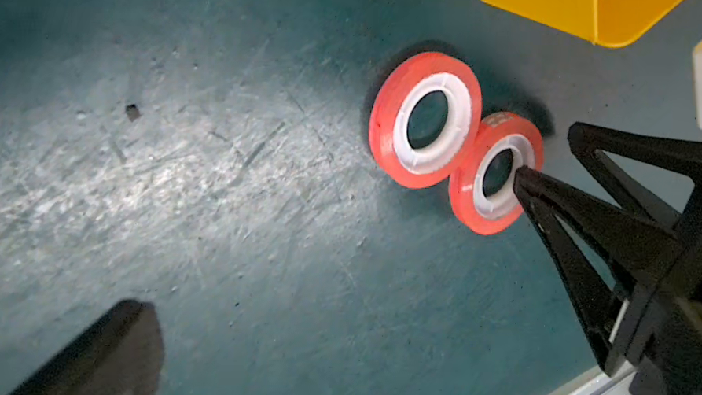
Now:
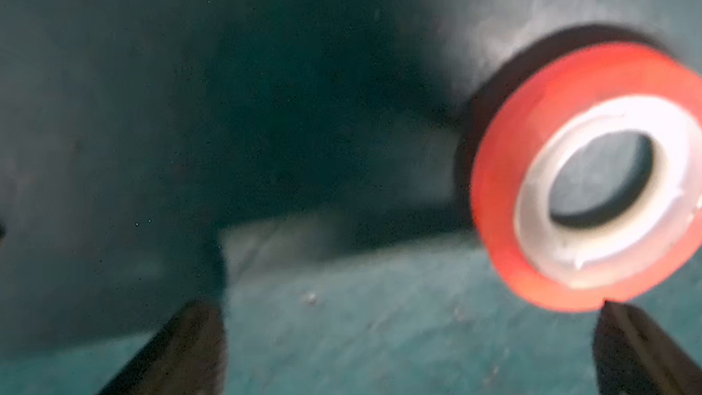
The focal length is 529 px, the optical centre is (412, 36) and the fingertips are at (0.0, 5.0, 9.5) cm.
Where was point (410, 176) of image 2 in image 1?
[351, 109]
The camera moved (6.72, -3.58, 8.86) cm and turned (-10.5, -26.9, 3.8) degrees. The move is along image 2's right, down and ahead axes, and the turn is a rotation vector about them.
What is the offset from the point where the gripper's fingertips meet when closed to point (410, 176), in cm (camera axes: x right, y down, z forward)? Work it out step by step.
In image 1: (351, 109)
Lens distortion: small
Without the rotation = (351, 109) rotated by (10.5, 26.9, -3.8) degrees = (610, 7)
Parallax in x = 610 - 410 = 200 px
Pixels from centre = 610 - 412 = 198 px
Depth = (focal length · move right - pixels from centre · move ahead) / parallax = (529 · 6.72 - 198 · 8.86) / 200 = (3554.88 - 1754.28) / 200 = 1800.6 / 200 = 9.0 cm
Right of the camera ≈ 0.0 cm
Down from the camera ≈ 2.2 cm
Offset = (right, down, depth) - fingertips = (0.0, 2.2, 9.0) - (0.0, 5.0, 9.5) = (0.0, -2.8, -0.5) cm
Between the fingers? no
